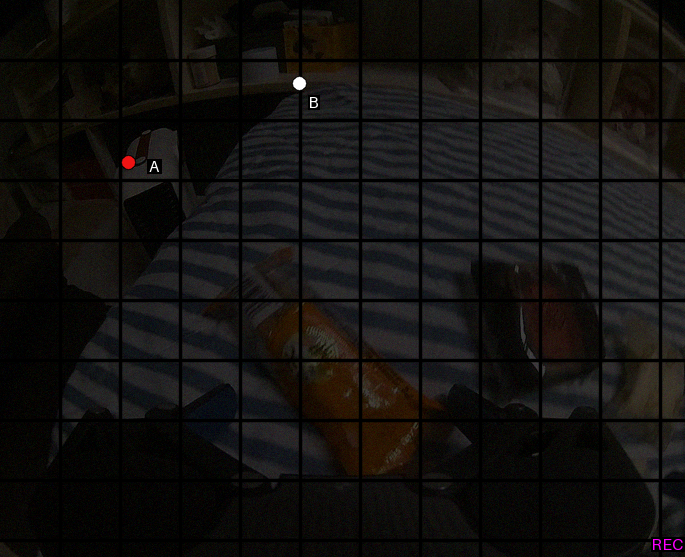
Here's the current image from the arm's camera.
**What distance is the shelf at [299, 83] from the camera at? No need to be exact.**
16 inches.

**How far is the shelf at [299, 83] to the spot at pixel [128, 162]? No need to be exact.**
11 inches.

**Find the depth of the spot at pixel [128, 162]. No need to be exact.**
14 inches.

